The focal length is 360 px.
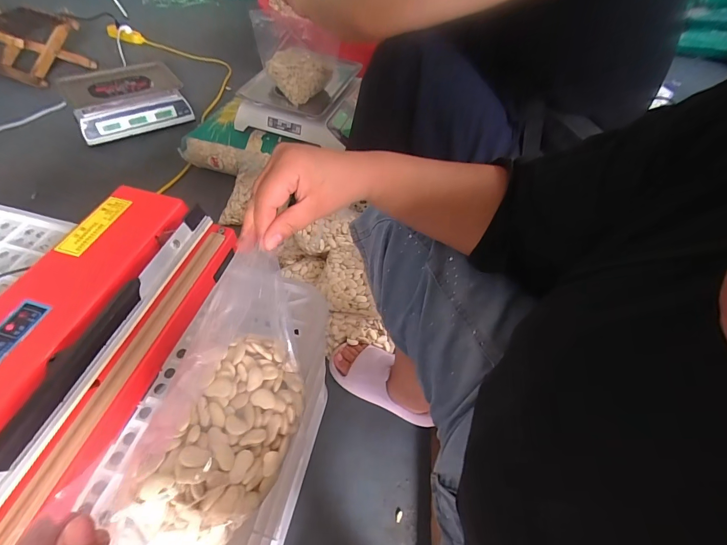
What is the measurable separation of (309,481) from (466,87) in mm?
738

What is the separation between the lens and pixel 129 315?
13.06 inches

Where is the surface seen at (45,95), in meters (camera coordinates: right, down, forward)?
(-1.324, -0.738, 1.446)

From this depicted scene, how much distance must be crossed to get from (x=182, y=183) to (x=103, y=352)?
3.118 feet

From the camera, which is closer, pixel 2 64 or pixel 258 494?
pixel 258 494

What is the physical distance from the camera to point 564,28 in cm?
54.2

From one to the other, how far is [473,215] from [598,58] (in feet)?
1.490

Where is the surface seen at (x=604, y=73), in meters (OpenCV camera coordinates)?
(0.398, -0.331, 0.600)

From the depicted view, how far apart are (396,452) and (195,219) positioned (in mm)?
542

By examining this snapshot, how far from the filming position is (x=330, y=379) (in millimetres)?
723

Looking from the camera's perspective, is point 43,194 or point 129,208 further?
point 43,194

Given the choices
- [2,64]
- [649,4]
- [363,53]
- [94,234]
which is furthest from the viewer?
[2,64]

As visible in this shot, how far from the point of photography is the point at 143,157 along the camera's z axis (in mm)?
1242

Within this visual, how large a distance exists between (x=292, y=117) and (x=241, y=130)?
182 millimetres

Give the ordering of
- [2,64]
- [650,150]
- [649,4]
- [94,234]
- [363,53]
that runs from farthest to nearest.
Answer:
[2,64] → [363,53] → [649,4] → [94,234] → [650,150]

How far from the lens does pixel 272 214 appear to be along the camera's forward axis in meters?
0.283

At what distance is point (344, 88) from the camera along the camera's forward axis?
0.998 metres

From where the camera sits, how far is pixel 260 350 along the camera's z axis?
0.345 metres

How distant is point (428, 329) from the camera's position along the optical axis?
16.98 inches

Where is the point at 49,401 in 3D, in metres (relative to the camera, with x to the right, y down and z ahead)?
(-0.245, 0.101, 0.275)

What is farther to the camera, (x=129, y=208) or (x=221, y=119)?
(x=221, y=119)

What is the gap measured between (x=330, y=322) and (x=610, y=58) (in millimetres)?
669

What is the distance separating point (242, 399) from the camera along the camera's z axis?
0.321 meters
